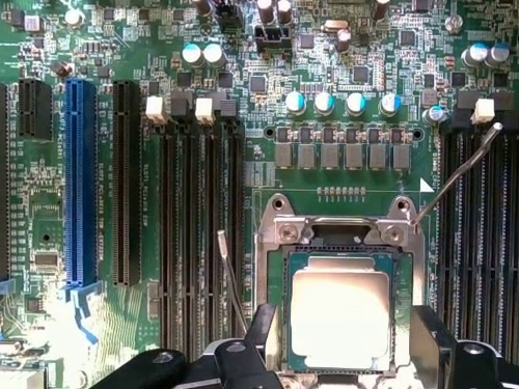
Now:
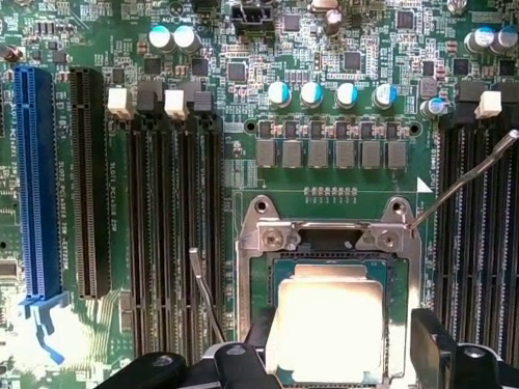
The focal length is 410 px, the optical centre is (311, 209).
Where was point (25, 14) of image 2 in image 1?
[76, 35]
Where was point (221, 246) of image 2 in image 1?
[241, 240]
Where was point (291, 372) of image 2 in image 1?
[304, 358]
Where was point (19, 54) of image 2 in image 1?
[69, 69]
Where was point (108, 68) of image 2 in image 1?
[145, 82]
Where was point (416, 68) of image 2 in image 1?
[418, 81]
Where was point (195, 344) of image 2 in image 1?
[216, 332]
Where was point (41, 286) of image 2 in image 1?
[79, 274]
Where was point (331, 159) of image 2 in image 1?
[342, 161]
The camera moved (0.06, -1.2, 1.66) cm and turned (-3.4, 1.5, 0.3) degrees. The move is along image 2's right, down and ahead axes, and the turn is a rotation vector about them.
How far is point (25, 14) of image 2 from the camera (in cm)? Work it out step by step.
Match in image 1: (76, 35)
Lens distortion: small
With the camera's turn undone = (76, 35) rotated by (3.4, -1.5, -0.3) degrees = (54, 4)
Shift in x = 54 - 25 = 29 px
Pixels from centre = 54 - 311 = -257 px
Depth = (focal length * move right - pixels from centre * move ahead) / shift = (410 * 0.06 - (-257) * 1.66) / 29 = (24.6 - (-426.62)) / 29 = 451.22 / 29 = 15.6 cm
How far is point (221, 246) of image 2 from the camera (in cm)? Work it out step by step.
Match in image 1: (241, 240)
Lens distortion: small
With the camera's turn undone = (241, 240) rotated by (3.4, -1.5, -0.3) degrees = (230, 216)
Shift in y = 216 - 246 = -30 px
Pixels from centre = 216 - 209 = 7 px
Depth = (focal length * move down - pixels from centre * move ahead) / shift = (410 * (-1.2) - 7 * 1.66) / (-30) = (-492 - 11.62) / (-30) = -503.62 / (-30) = 16.8 cm
